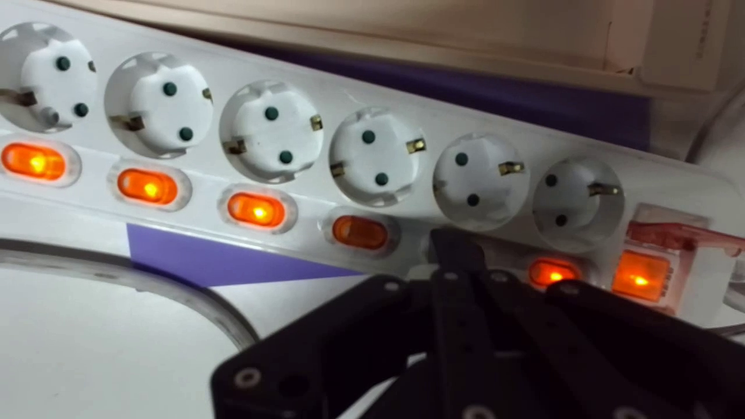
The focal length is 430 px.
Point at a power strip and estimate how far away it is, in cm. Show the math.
Location: (379, 163)
Opposite edges: (338, 265), (379, 86)
Span in the image = sqrt((379 - 338)**2 + (265 - 86)**2) = 184 px
Real span ~ 7.3 cm
Distance from the camera = focal length * real span / span in the image = 430 * 7.3 / 184 = 17.1 cm
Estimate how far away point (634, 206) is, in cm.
17.8
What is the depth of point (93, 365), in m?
0.21
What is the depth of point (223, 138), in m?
0.17
